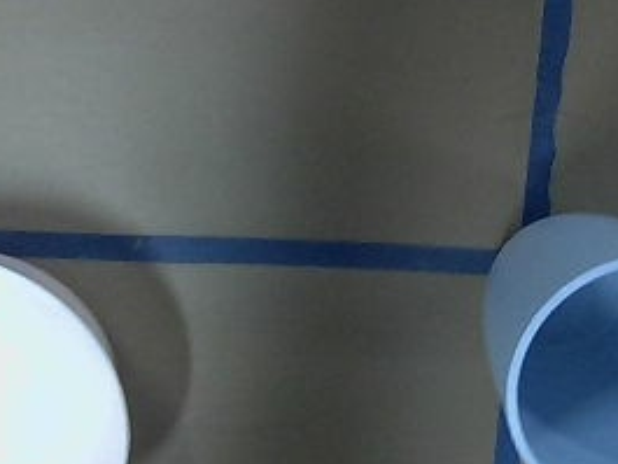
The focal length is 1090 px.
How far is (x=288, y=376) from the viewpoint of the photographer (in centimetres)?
40.4

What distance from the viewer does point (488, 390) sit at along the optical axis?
0.406 metres

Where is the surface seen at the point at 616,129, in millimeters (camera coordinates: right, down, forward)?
(108, -36, 380)

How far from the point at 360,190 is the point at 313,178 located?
0.67 inches

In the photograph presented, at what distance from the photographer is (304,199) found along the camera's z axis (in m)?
0.387

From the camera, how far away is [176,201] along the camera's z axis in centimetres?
38.8

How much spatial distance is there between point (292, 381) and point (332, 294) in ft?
0.121

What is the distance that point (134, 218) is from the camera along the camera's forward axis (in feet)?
1.278

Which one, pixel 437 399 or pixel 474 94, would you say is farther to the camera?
pixel 437 399

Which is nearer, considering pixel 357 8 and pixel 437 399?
pixel 357 8

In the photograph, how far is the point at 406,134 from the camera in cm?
38.1

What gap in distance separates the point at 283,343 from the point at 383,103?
9.5cm

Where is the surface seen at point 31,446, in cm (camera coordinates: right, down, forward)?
(-10.2, 7.9, 40.3)

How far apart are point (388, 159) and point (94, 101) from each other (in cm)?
10.2

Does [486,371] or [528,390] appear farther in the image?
[486,371]

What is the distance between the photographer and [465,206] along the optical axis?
388 mm

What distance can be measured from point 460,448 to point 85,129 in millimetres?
182

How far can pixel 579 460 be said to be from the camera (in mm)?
327

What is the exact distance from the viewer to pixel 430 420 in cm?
41.0

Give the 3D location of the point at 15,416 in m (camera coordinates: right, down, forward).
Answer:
(-0.107, 0.067, 0.401)
